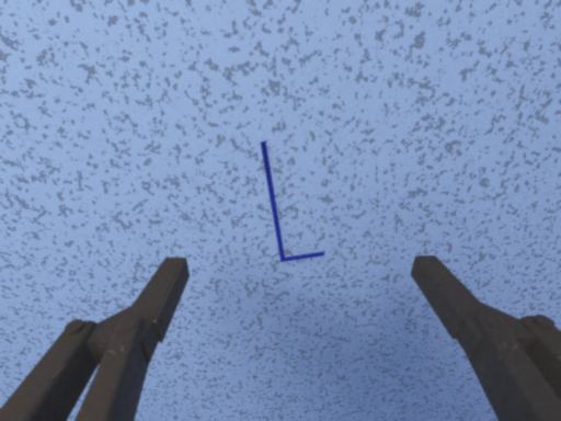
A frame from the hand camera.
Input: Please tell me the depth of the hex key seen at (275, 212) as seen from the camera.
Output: 16.0 centimetres
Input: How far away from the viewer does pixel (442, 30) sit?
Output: 12.7 centimetres
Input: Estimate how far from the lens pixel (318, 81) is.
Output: 13.4 centimetres
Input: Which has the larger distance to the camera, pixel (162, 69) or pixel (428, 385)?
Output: pixel (428, 385)
